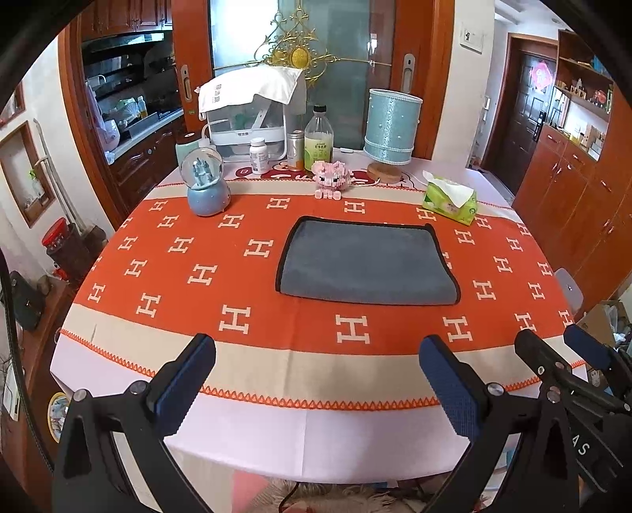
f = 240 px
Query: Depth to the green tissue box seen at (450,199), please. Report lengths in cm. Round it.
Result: 46 centimeters
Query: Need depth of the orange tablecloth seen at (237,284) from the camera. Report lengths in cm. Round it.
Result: 39 centimeters
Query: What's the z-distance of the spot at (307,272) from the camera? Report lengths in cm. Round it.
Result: 38 centimeters
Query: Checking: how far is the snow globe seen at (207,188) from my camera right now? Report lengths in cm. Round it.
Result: 47 centimeters
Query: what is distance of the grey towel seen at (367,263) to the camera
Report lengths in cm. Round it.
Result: 41 centimeters
